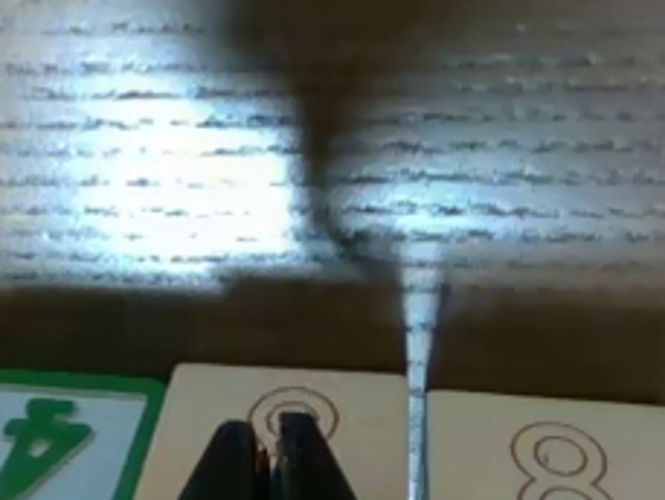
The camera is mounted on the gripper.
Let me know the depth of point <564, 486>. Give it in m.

0.109 metres.

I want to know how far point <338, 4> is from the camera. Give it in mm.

97 millimetres.

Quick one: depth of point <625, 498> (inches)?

4.3 inches.

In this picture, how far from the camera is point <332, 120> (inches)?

4.1 inches.

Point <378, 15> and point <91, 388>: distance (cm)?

6.1 centimetres.

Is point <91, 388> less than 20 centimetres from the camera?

Yes.

